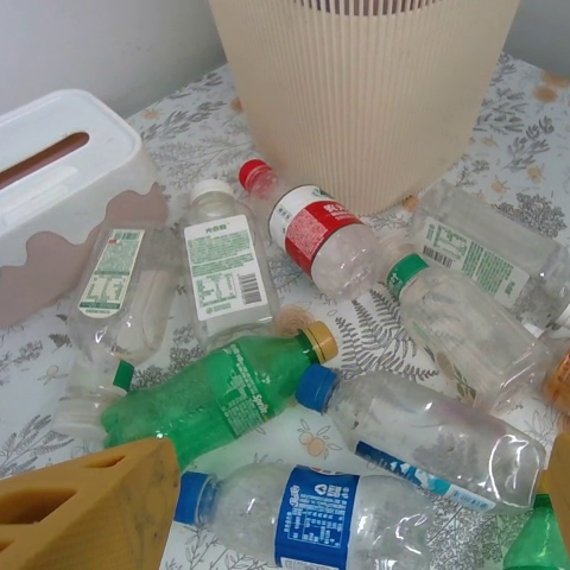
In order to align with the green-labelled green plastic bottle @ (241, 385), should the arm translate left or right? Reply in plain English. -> The side of the gripper that the green-labelled green plastic bottle @ (241, 385) is on is the left.
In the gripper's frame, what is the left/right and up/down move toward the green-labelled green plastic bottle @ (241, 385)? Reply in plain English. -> To center the green-labelled green plastic bottle @ (241, 385) on the tool axis, the gripper moves 7.6 cm to the left and 11.5 cm down.
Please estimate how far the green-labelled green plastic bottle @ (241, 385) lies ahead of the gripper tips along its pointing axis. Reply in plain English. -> For the fingertips to be even with the green-labelled green plastic bottle @ (241, 385), the arm must advance 17.3 cm.
